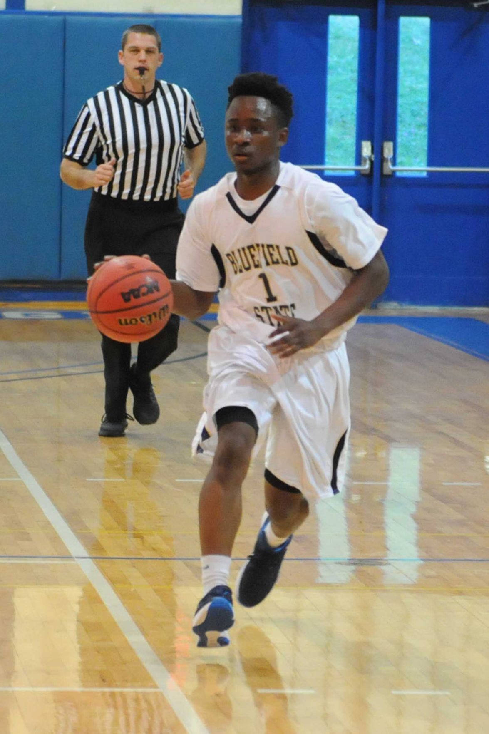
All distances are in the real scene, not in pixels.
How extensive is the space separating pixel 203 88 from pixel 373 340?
446 cm

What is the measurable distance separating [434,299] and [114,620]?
1683 cm

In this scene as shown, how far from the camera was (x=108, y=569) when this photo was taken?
8.80 metres

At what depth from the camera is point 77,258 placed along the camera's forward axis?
77.3ft

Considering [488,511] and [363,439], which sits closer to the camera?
[488,511]

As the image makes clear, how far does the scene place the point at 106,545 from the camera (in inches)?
370

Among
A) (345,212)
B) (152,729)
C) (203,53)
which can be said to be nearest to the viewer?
(152,729)

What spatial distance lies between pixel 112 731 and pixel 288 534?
1.91 metres

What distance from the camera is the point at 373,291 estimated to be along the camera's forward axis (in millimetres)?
7560

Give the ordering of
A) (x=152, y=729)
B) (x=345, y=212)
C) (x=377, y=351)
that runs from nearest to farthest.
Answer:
(x=152, y=729) < (x=345, y=212) < (x=377, y=351)

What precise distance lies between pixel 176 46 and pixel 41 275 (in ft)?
7.86

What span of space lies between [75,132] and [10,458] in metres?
1.81

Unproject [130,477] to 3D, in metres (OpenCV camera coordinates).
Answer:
(-0.50, 0.48, 11.52)

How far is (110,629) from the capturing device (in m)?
7.62

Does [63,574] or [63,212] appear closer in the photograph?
[63,574]

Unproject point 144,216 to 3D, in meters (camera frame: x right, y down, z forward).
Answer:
(-0.50, -0.76, 13.14)

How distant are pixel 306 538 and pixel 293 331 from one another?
2643 mm

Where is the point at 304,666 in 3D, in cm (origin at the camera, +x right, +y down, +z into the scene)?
(16, 82, 714)

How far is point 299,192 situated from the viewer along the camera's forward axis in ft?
24.7

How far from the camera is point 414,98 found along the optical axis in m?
23.9

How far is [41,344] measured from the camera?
18940 mm

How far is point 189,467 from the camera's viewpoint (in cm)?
1206

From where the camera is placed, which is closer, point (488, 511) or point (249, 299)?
point (249, 299)
